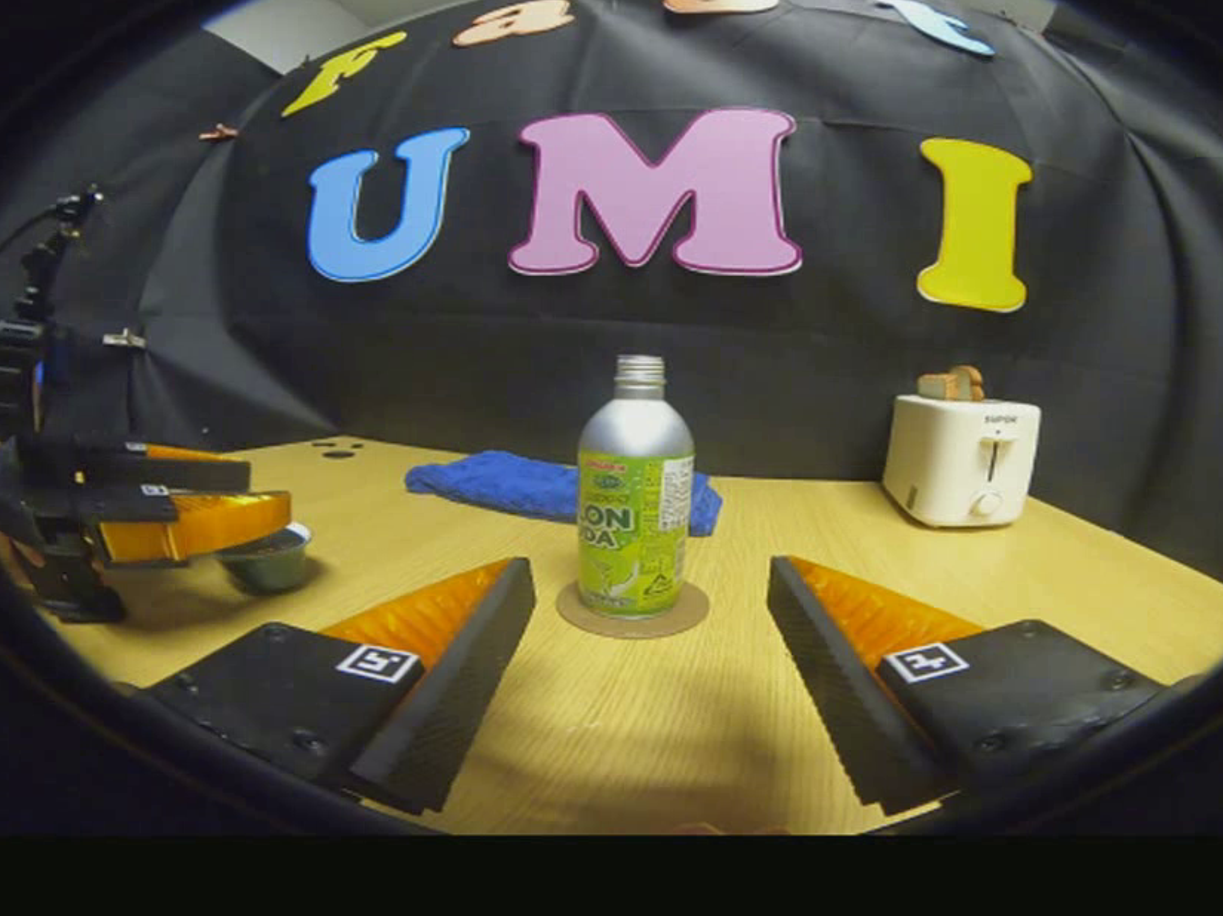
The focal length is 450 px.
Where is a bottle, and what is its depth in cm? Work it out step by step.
Location: (632, 446)
Endpoints: (579, 485), (690, 487)
Size in pixels = sqrt((690 - 579)**2 + (487 - 485)**2) = 111 px
Actual size ~ 6.0 cm
Depth = focal length * actual size / size in pixels = 450 * 6.0 / 111 = 24.3 cm
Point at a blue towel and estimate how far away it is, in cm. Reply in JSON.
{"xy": [494, 480], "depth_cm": 44.0}
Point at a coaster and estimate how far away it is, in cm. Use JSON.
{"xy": [666, 624], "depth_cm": 24.4}
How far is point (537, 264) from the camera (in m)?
0.525
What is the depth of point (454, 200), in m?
0.498
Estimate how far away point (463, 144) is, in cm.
46.4
